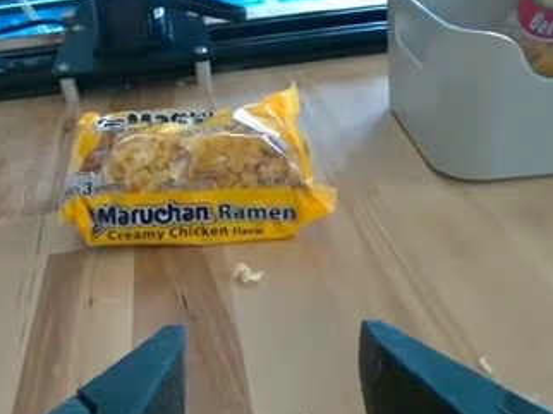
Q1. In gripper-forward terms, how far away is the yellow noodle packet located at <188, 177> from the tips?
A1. ~16cm

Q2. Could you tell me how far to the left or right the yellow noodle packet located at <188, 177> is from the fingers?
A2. left by 3cm

